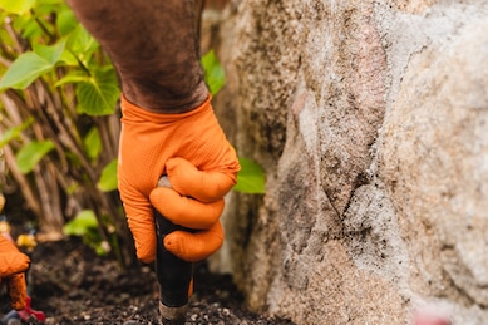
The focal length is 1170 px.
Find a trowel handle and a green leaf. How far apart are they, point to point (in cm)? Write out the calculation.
Trowel handle: at (171, 272), depth ≈ 106.3 cm
Green leaf: at (26, 69), depth ≈ 113.9 cm
Offset across the image ≈ 24.2 cm
Depth offset = 113.9 − 106.3 = 7.6 cm
Straight-line distance = √(offset across the image² + depth offset²) = √(24.2² + 7.6²) = 25.4 cm
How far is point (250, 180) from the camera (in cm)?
120.1
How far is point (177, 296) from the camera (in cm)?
108.4
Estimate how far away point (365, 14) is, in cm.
99.5
